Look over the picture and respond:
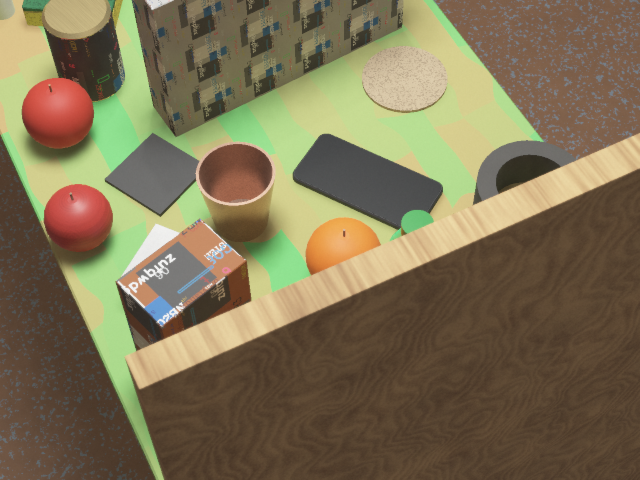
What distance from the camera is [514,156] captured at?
1220mm

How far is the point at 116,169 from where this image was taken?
127.2 centimetres

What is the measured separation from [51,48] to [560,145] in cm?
132.9

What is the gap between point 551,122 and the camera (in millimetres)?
2392

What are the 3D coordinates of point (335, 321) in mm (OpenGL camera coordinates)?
(8, -42, -609)

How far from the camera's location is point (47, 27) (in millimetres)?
1250

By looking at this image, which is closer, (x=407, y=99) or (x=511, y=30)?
(x=407, y=99)

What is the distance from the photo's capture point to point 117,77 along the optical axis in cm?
132.2

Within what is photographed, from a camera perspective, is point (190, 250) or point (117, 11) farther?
point (117, 11)

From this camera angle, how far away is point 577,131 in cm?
237.8

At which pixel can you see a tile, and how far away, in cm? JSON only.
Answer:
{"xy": [155, 174], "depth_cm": 126.7}

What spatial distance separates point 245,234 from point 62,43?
0.286 metres

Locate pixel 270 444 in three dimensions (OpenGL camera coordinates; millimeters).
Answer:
(-29, -120, -690)

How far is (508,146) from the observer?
1227 mm

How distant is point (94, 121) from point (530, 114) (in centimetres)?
129.0

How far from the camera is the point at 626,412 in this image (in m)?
0.976

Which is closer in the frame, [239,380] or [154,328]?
[239,380]

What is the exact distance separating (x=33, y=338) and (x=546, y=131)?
42.60 inches

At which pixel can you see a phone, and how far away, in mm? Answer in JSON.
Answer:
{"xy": [365, 181], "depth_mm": 1254}
